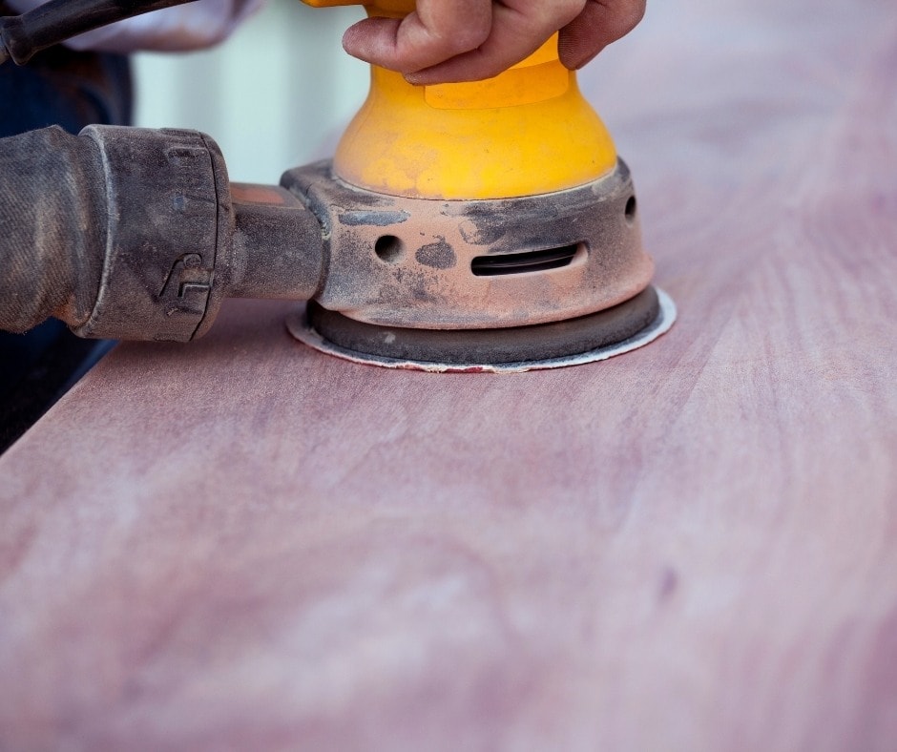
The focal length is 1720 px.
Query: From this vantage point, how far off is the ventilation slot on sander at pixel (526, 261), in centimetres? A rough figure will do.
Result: 56 centimetres
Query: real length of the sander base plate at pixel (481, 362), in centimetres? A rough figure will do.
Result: 12 centimetres
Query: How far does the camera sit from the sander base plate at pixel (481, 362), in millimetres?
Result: 554 millimetres
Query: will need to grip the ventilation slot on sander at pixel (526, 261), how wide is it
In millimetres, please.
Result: 6 millimetres
